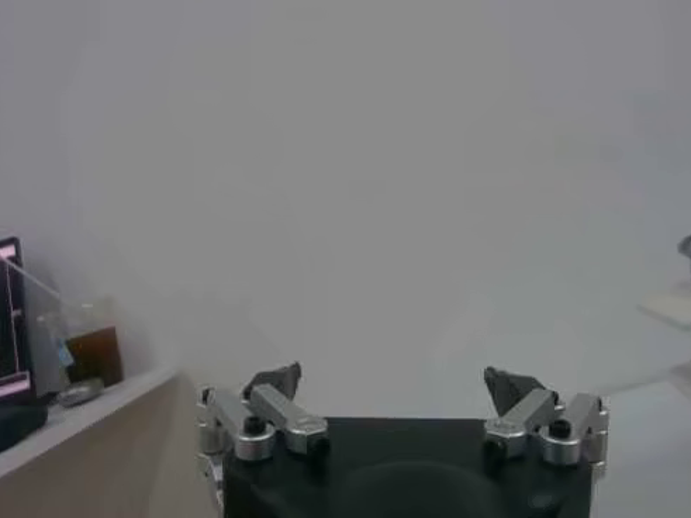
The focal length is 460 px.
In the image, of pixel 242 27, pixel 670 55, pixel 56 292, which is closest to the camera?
pixel 670 55

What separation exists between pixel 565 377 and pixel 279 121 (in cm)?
54.8

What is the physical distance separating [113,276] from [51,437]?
290mm

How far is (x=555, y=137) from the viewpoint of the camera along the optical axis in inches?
24.15

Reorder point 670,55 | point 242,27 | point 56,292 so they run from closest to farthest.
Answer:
point 670,55 → point 242,27 → point 56,292

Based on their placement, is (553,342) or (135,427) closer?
(553,342)

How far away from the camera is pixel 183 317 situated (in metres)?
0.726

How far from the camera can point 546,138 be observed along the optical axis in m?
0.616

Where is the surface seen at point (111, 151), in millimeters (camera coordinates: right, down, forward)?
(-355, -164, 728)

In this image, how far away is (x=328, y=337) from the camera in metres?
0.689

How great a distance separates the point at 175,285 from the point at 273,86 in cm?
33.2

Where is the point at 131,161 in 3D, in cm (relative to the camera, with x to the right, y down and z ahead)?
(-32.3, -14.8, 72.4)

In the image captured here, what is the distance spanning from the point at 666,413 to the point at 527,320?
196 mm

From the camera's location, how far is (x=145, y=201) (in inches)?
28.49

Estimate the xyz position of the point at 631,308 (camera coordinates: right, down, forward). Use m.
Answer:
(0.394, 0.069, 0.608)

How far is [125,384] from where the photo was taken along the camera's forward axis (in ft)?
2.239

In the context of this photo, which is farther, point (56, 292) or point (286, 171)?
point (56, 292)

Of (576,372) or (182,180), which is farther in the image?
(182,180)

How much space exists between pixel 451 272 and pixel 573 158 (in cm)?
22.8

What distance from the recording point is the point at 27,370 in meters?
0.694

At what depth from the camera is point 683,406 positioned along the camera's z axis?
1.723 feet

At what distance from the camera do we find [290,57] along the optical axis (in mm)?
673

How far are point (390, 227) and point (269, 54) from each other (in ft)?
1.004
